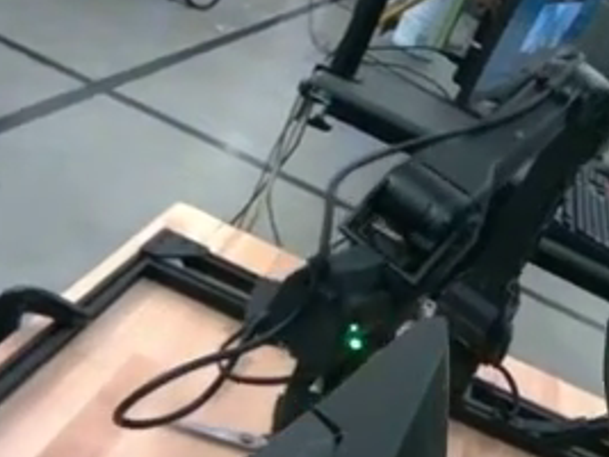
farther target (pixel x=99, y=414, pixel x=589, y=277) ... pixel x=589, y=277
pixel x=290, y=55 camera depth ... 4.71 m
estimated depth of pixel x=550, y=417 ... 0.85 m
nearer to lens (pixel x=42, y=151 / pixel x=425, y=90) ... pixel x=425, y=90
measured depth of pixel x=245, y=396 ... 0.77 m
